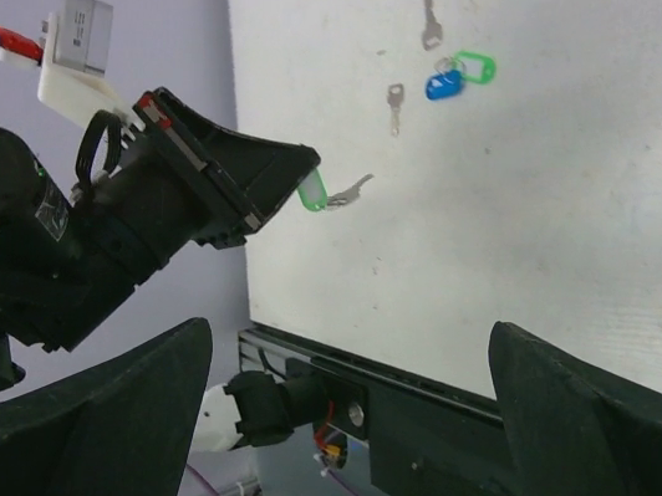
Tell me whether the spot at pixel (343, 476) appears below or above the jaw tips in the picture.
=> Below.
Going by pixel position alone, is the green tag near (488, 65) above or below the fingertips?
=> Above.
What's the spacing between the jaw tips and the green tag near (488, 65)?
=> 34.1 centimetres.
